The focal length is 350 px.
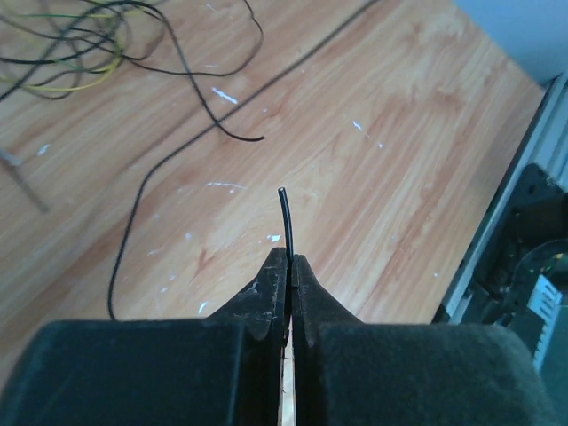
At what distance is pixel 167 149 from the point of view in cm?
29.7

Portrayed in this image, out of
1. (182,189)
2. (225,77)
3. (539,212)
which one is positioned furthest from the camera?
(539,212)

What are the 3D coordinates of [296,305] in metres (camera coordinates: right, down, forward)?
(0.002, 0.023, 0.088)

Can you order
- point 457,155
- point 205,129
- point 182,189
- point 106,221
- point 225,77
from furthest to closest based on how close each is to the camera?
point 457,155
point 225,77
point 205,129
point 182,189
point 106,221

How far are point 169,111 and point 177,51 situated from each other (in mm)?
65

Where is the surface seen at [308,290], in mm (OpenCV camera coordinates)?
(5, 21, 98)

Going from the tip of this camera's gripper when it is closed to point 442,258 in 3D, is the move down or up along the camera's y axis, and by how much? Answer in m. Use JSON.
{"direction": "down", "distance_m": 0.026}

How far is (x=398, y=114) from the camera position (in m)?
0.396

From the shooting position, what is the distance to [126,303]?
0.838 ft

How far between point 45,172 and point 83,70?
0.096 metres

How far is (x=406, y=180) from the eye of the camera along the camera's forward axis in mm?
374

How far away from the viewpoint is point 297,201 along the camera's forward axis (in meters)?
0.324

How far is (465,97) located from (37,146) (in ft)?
1.537

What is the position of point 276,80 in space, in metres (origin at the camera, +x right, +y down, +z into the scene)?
(-0.013, -0.139, 0.354)

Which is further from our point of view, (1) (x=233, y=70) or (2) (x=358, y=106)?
(2) (x=358, y=106)

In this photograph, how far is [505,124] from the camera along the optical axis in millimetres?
455

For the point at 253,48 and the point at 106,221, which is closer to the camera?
the point at 106,221

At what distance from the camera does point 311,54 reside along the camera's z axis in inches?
14.89

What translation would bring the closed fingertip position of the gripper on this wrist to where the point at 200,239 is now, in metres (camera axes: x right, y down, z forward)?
(-0.073, 0.000, 0.136)

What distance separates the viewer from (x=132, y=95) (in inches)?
11.80

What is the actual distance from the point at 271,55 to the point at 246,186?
5.94 inches

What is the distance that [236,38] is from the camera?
0.352 meters

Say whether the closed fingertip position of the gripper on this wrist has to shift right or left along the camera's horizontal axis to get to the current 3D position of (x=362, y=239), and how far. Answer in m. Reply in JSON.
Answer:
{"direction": "right", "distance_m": 0.071}

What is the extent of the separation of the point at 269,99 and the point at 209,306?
20.5cm

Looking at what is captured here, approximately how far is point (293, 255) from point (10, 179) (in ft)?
0.786

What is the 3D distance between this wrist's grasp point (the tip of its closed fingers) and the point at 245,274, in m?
0.148
